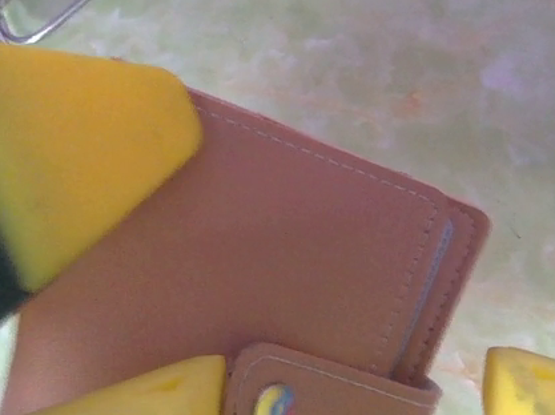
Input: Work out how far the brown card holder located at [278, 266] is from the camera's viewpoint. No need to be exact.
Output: The camera is 10 cm from the brown card holder located at [278, 266].
